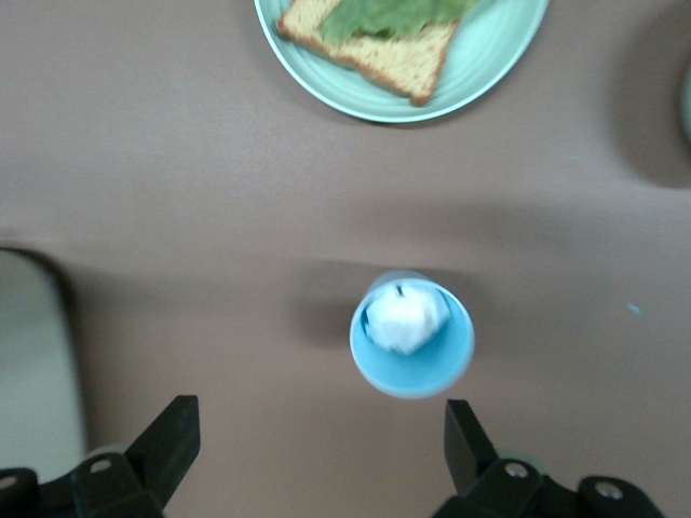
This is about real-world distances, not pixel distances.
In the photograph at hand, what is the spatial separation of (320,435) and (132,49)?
0.35 meters

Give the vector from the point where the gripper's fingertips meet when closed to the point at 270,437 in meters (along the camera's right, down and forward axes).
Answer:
(-0.060, 0.094, 0.210)

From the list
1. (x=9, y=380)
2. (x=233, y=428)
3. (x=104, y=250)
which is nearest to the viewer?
(x=9, y=380)

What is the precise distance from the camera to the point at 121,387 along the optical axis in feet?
1.21

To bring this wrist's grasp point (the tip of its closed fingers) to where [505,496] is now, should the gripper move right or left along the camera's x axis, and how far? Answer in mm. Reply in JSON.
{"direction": "right", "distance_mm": 46}

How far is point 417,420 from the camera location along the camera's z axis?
0.37 m

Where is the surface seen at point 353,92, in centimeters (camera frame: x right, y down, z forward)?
(0.3, -12.5, 30.4)

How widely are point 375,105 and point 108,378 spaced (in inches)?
12.79

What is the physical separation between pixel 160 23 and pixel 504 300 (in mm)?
342

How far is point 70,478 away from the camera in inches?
3.96

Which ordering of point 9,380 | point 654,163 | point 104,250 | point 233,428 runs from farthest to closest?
point 233,428
point 104,250
point 654,163
point 9,380

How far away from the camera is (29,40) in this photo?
316 millimetres

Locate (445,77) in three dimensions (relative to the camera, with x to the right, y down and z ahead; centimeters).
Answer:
(7.0, -13.5, 30.1)

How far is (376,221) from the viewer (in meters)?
0.33

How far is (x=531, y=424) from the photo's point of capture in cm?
36.2

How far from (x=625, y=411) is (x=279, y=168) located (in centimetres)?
35.6

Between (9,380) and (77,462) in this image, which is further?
(77,462)

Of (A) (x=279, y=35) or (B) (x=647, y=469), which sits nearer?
(A) (x=279, y=35)

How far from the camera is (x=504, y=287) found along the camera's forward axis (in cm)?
33.9

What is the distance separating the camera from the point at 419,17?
270 millimetres

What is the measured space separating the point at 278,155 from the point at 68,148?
169 mm

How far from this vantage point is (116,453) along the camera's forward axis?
0.11m

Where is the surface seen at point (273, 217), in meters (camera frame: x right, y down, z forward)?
(-0.060, -0.037, 0.335)

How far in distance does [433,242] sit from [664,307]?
0.642 ft

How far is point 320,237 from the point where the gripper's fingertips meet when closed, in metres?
0.19

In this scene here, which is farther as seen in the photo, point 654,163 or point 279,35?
point 654,163

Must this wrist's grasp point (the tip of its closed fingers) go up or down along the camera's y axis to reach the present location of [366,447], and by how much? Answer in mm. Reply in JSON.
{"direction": "down", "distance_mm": 102}
